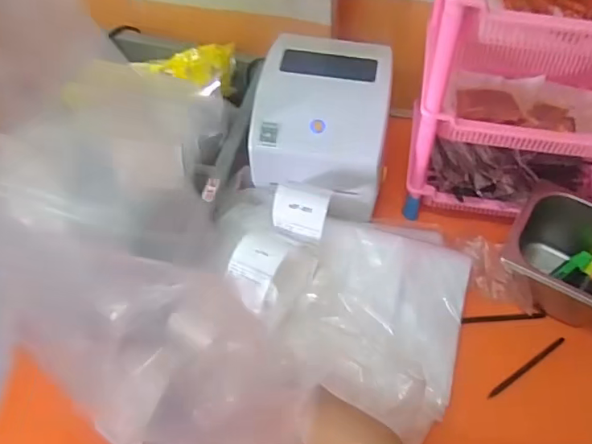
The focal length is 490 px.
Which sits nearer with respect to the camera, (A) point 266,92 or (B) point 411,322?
(B) point 411,322

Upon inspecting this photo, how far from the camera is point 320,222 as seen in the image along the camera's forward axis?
0.581m

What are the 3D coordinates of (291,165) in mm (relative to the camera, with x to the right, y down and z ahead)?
(0, -67, 632)

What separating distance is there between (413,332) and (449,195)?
21.5 cm

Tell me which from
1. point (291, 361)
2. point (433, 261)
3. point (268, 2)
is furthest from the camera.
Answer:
point (268, 2)

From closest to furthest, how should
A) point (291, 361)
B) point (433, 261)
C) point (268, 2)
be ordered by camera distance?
point (291, 361) → point (433, 261) → point (268, 2)

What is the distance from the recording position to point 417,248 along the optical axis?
0.636 meters

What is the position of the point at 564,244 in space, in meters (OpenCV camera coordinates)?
(0.426, 0.037, 0.718)

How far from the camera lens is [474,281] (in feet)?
2.116

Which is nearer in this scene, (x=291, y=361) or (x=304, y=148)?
(x=291, y=361)

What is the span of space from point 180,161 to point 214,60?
0.709ft

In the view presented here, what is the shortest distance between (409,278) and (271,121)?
0.876ft

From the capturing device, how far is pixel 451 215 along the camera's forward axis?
0.714 m

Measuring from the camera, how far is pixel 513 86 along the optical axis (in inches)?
26.70

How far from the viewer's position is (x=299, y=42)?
2.338 ft

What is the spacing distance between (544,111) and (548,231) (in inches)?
8.16

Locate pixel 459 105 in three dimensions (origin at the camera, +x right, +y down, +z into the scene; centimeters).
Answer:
(22.4, -15.3, 65.4)

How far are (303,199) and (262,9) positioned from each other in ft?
1.393

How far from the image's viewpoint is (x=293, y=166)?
2.073ft

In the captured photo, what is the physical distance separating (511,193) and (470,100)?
14.7 cm

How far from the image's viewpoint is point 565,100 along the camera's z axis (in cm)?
66.7

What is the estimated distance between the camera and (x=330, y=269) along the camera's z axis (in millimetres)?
641
